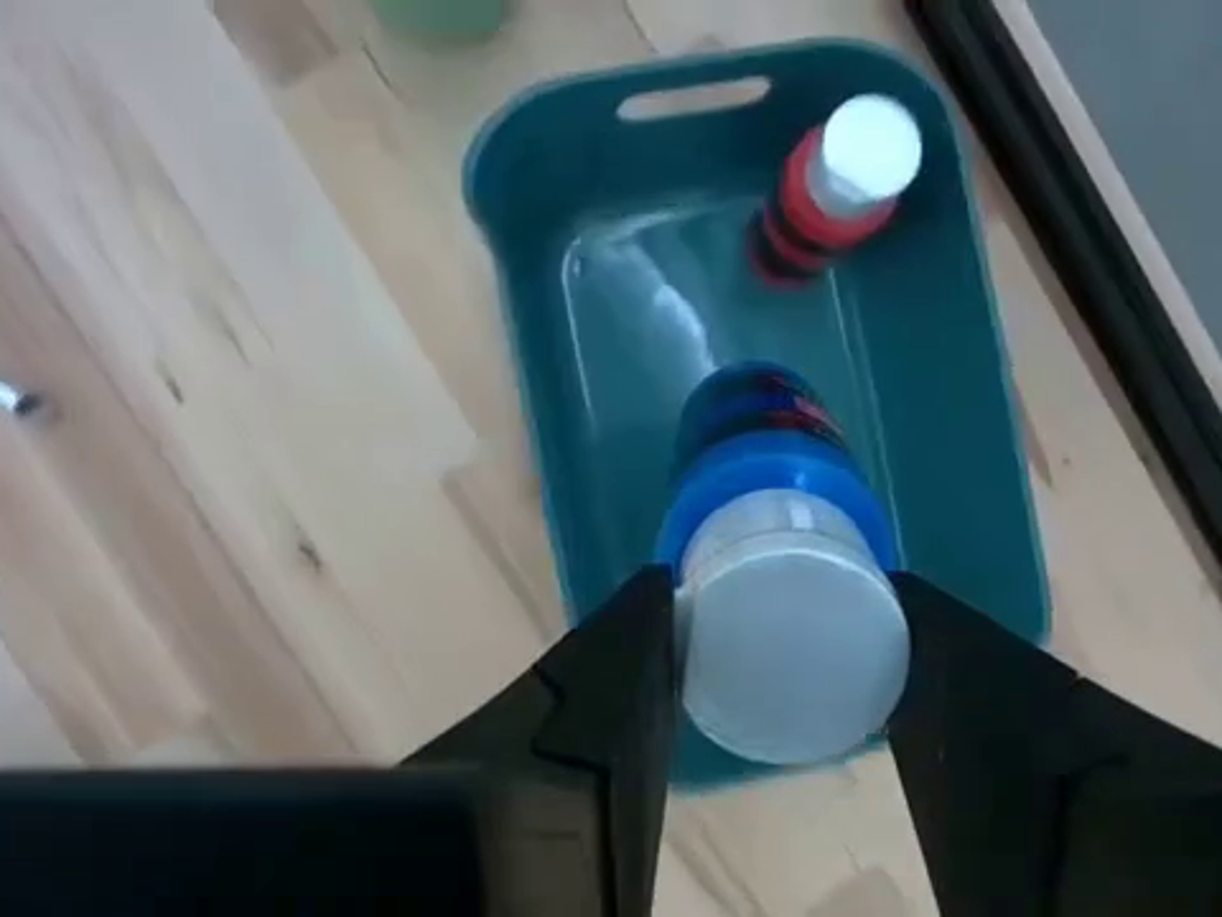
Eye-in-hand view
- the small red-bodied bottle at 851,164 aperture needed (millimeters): 32
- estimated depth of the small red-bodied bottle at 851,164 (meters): 0.217
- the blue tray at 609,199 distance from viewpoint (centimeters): 30.0
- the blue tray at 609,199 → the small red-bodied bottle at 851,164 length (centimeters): 11.2
